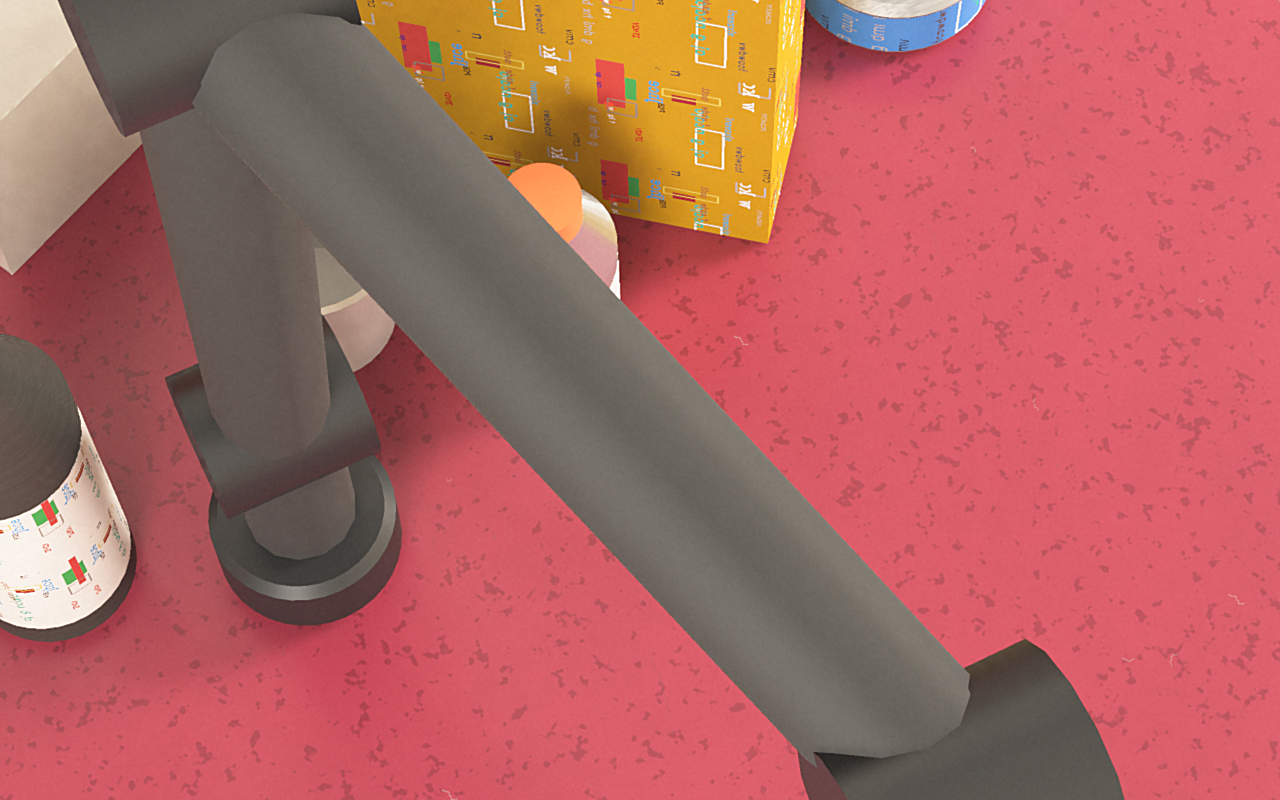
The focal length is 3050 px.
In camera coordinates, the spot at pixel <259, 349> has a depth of 92.7cm.
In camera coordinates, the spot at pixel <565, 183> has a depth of 112.4cm.
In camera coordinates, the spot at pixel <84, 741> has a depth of 115.9cm.
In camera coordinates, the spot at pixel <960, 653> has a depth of 117.0cm.
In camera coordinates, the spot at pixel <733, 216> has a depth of 123.0cm.
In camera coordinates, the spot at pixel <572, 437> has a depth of 69.2cm.
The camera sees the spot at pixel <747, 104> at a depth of 114.8cm.
